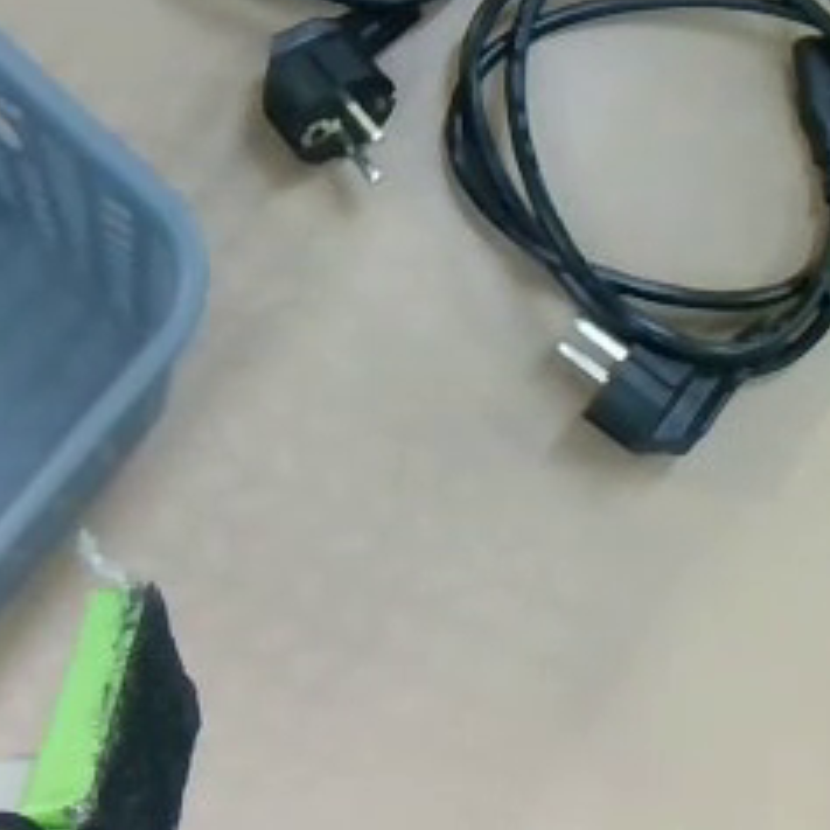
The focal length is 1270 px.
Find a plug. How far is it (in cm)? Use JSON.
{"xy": [653, 404], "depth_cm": 37.2}
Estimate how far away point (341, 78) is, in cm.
37.3
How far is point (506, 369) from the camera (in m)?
0.396
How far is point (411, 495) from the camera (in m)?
0.379
